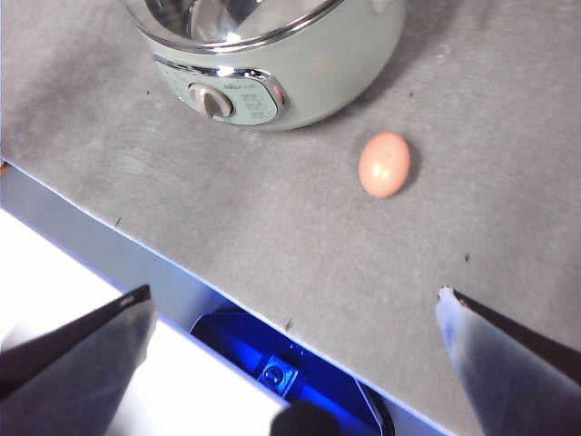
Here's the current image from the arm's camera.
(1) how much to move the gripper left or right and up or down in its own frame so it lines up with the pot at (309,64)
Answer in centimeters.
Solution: right 0.9cm, then up 6.8cm
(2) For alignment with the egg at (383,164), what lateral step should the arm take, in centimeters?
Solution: right 7.3cm
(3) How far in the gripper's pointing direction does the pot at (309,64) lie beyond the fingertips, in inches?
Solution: 8.8in
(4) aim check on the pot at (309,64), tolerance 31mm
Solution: no
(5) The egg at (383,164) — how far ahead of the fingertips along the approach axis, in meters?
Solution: 0.224m
